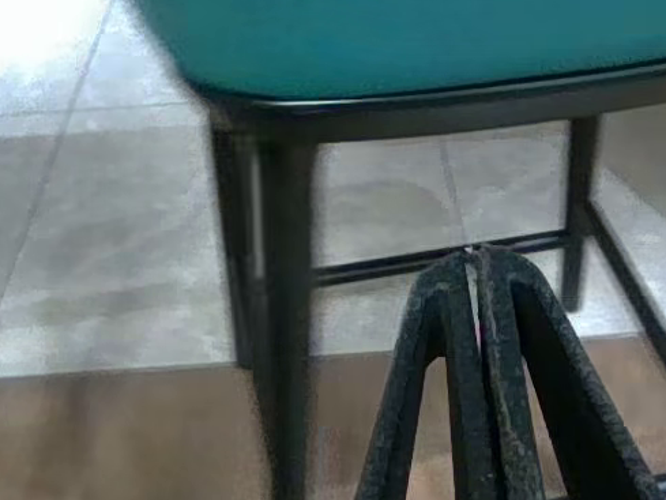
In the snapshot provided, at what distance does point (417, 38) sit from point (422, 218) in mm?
800

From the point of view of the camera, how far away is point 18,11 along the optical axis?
1.743 metres

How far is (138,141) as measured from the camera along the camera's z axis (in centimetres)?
136.6

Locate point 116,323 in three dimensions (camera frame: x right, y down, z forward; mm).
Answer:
(-255, 89, 1061)

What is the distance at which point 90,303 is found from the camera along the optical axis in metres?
1.090

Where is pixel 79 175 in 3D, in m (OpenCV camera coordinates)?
(-0.362, -0.105, 1.306)

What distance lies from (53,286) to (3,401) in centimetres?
18.7

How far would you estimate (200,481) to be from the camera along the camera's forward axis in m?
0.876

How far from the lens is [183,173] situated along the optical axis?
1292 mm

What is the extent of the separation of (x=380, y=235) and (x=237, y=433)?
0.348 metres

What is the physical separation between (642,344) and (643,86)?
2.002ft

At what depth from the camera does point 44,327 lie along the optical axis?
3.500 feet

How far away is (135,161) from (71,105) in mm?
215

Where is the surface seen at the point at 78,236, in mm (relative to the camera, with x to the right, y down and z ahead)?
(-335, -16, 1198)

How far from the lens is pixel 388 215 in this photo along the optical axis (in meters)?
1.172

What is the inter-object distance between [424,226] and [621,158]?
12.42 inches

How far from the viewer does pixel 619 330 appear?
977 millimetres

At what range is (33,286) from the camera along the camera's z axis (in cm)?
112.5
